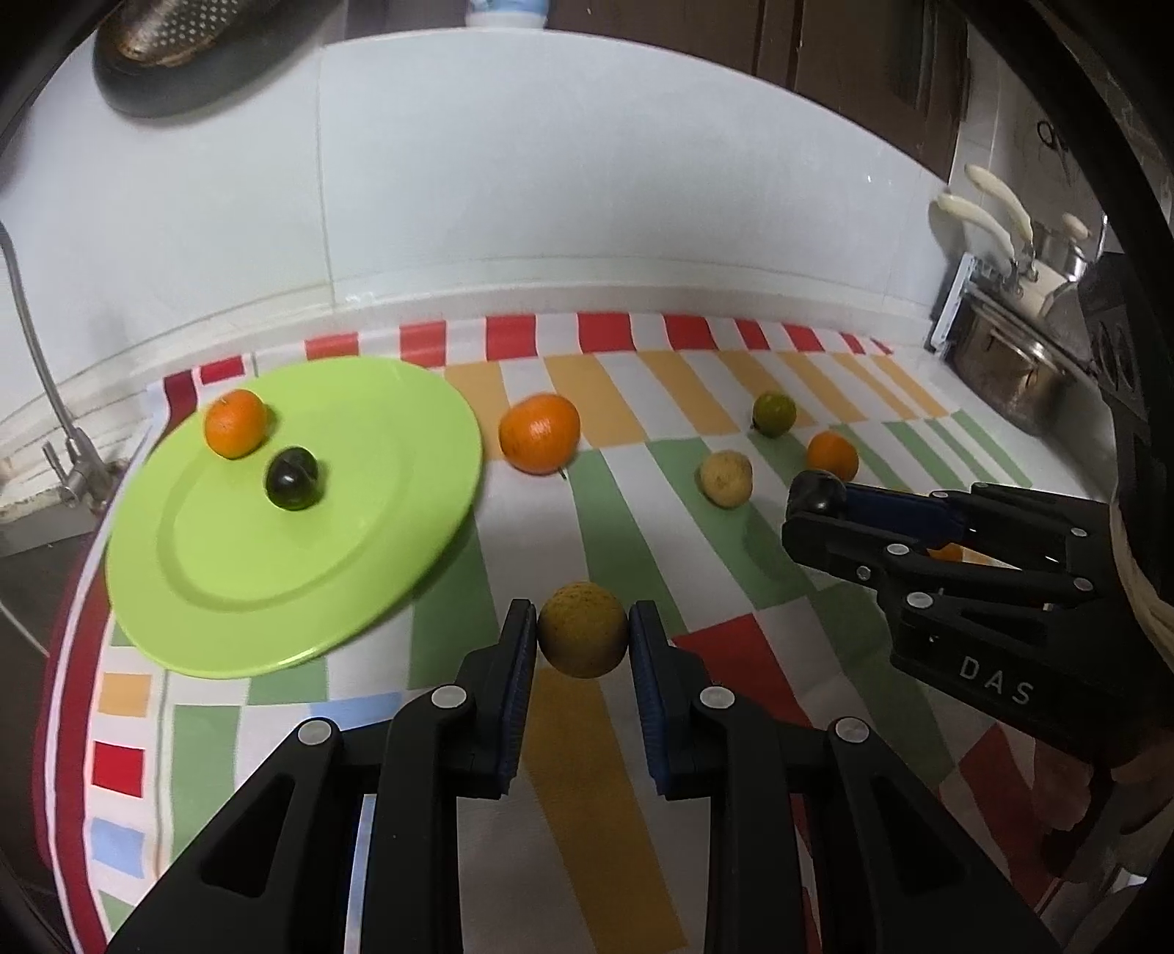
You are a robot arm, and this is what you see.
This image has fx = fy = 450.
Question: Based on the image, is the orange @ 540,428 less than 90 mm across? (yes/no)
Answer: Yes.

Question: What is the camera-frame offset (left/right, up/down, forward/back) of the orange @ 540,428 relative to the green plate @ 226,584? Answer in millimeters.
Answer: right 138, up 69 and forward 52

